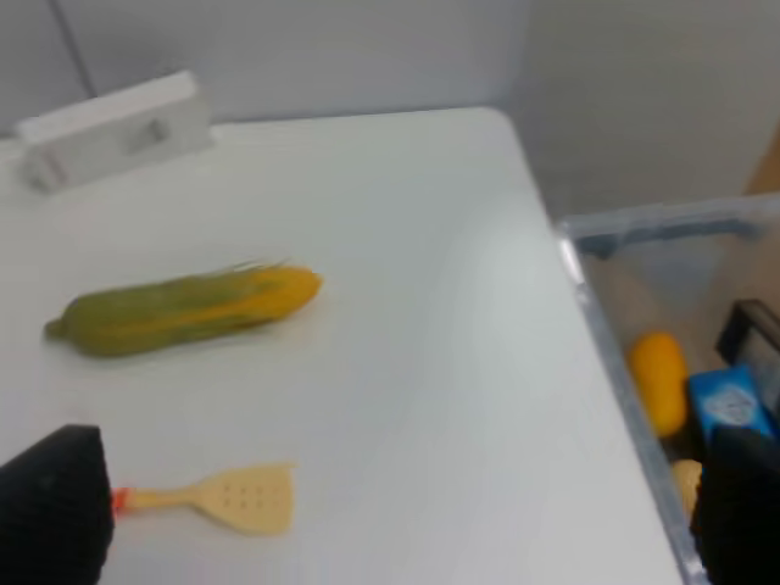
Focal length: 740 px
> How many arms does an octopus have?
Eight
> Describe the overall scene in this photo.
A white tabletop holds a long green and yellow item that looks like a toy vegetable, a tan slotted spatula and a white box-like object near the back. To the right is a clear bin with several things in it, including a yellow item and a blue one. Dark gripper fingers show at the lower left and right edges.
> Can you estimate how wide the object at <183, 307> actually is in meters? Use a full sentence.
Measured across, the object at <183, 307> comes to 0.048 m.
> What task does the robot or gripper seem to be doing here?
Moving items between table and bin
